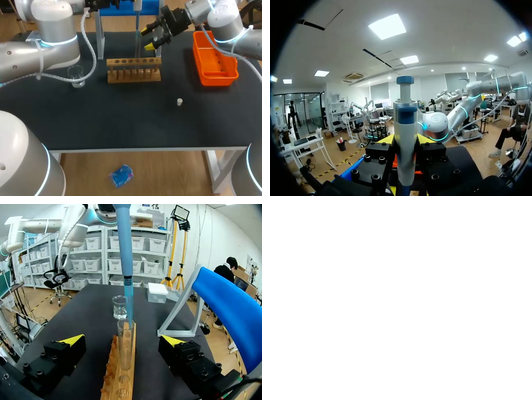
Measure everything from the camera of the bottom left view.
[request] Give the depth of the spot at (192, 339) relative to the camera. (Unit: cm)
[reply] 34.0 centimeters.
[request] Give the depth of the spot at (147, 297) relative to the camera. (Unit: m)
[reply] 0.614 meters.
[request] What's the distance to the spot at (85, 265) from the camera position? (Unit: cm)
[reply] 174.6 centimeters.
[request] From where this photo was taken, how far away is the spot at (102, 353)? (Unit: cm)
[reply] 28.7 centimeters.
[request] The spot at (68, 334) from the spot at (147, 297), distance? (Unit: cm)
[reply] 46.1 centimeters.
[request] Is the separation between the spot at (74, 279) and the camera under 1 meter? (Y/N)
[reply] N.
